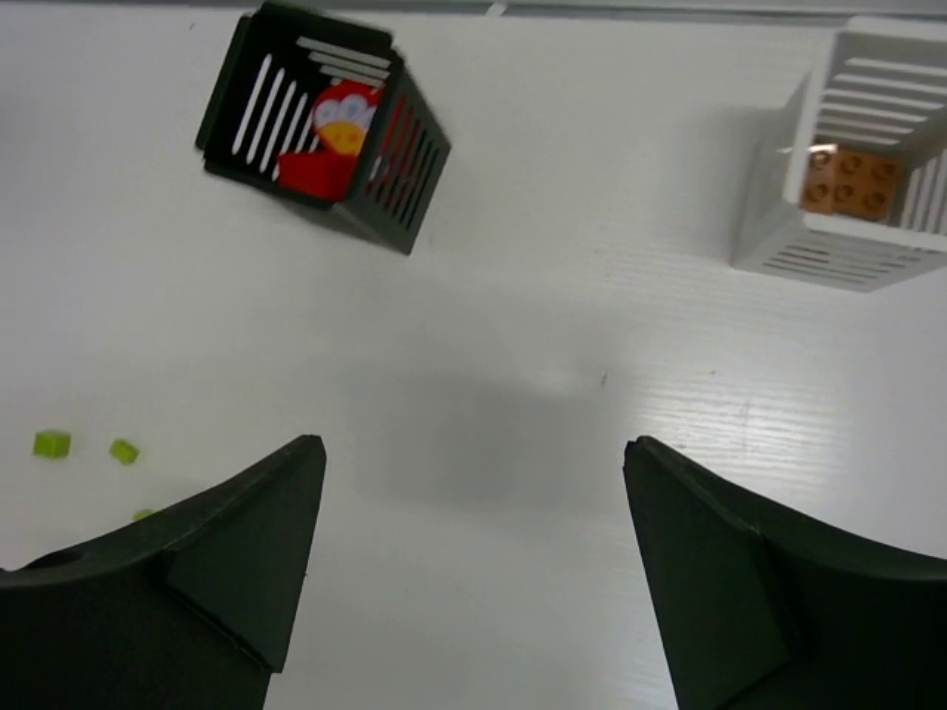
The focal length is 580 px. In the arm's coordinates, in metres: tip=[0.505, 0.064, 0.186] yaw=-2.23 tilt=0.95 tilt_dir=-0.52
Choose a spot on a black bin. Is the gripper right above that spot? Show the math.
Black bin: pixel (320, 119)
Where the gripper would land: (539, 424)
Error right in the image ≈ -0.109 m
Error up in the image ≈ 0.166 m
Image right, in the arm's axes = (cos(yaw), sin(yaw)) = (cos(-2.23), sin(-2.23)) = (-0.612, -0.790)
Image up, in the arm's axes = (-sin(yaw), cos(yaw)) = (0.790, -0.612)
Move = error right × image right + error up × image up = -0.109 × (-0.612, -0.790) + 0.166 × (0.790, -0.612) = (0.198, -0.015) m
Goal = tip + move = (0.505, 0.064) + (0.198, -0.015) = (0.703, 0.049) m
Distance to move = √(0.198² + (-0.015)²) = 0.199 m
Lined up (within 0.02 m)? 0.199 ≥ 0.02, so no
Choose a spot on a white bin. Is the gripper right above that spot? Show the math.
White bin: pixel (873, 95)
Where the gripper would land: (539, 424)
Error right in the image ≈ 0.160 m
Error up in the image ≈ 0.149 m
Image right, in the arm's axes = (cos(yaw), sin(yaw)) = (cos(-2.23), sin(-2.23)) = (-0.612, -0.790)
Image up, in the arm's axes = (-sin(yaw), cos(yaw)) = (0.790, -0.612)
Move = error right × image right + error up × image up = 0.160 × (-0.612, -0.790) + 0.149 × (0.790, -0.612) = (0.020, -0.218) m
Goal = tip + move = (0.505, 0.064) + (0.020, -0.218) = (0.525, -0.154) m
Distance to move = √(0.020² + (-0.218)²) = 0.219 m
Lined up (within 0.02 m)? 0.219 ≥ 0.02, so no
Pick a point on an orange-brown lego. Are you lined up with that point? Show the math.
Orange-brown lego: pixel (853, 184)
Where the gripper would land: (539, 424)
Error right in the image ≈ 0.172 m
Error up in the image ≈ 0.128 m
Image right, in the arm's axes = (cos(yaw), sin(yaw)) = (cos(-2.23), sin(-2.23)) = (-0.612, -0.790)
Image up, in the arm's axes = (-sin(yaw), cos(yaw)) = (0.790, -0.612)
Move = error right × image right + error up × image up = 0.172 × (-0.612, -0.790) + 0.128 × (0.790, -0.612) = (-0.004, -0.214) m
Goal = tip + move = (0.505, 0.064) + (-0.004, -0.214) = (0.501, -0.150) m
Distance to move = √((-0.004)² + (-0.214)²) = 0.214 m
Lined up (within 0.02 m)? 0.214 ≥ 0.02, so no
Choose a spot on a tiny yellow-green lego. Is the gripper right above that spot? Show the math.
Tiny yellow-green lego: pixel (51, 444)
Where the gripper would land: (539, 424)
Error right in the image ≈ -0.327 m
Error up in the image ≈ -0.012 m
Image right, in the arm's axes = (cos(yaw), sin(yaw)) = (cos(-2.23), sin(-2.23)) = (-0.612, -0.790)
Image up, in the arm's axes = (-sin(yaw), cos(yaw)) = (0.790, -0.612)
Move = error right × image right + error up × image up = -0.327 × (-0.612, -0.790) + (-0.012) × (0.790, -0.612) = (0.191, 0.266) m
Goal = tip + move = (0.505, 0.064) + (0.191, 0.266) = (0.696, 0.330) m
Distance to move = √(0.191² + 0.266²) = 0.327 m
Lined up (within 0.02 m)? 0.327 ≥ 0.02, so no
